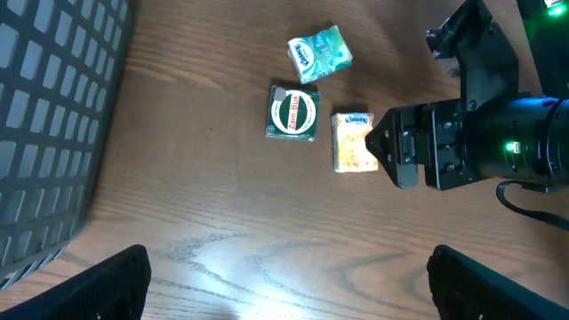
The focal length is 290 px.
Query: Is the target, the mint wipes pack located at [318, 52], left or right of where the fingers are?
Result: right
Query: What's the range from the camera to the mint wipes pack located at [318, 52] in cm? No need to be exact.
Result: 36
Query: As seen by the hand camera, should the hand move up or down to line up on the mint wipes pack located at [318, 52]?
Result: up
